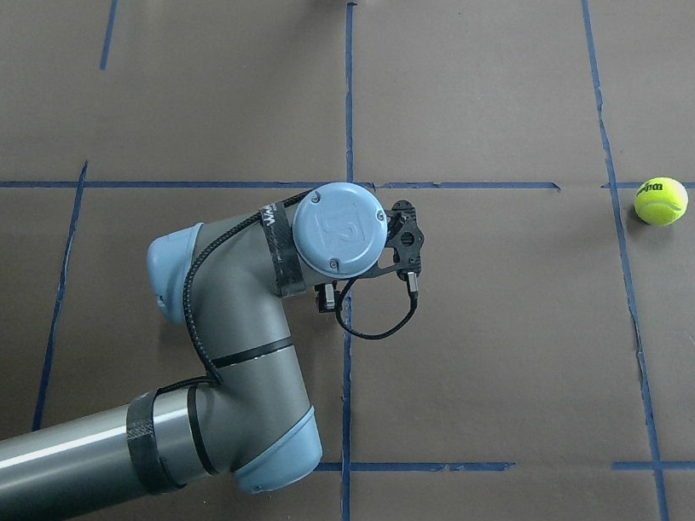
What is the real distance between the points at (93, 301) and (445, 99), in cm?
60.7
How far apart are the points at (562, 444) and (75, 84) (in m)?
0.903
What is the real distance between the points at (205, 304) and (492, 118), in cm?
62.6
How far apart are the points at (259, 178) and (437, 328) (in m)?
0.347
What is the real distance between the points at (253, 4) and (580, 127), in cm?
58.1
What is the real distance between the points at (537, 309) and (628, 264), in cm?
15.4
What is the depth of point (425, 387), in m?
0.794
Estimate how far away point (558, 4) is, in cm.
102.5
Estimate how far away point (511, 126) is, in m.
0.933
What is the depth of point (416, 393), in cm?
79.2
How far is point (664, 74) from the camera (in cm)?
97.3
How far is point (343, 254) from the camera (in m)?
0.465
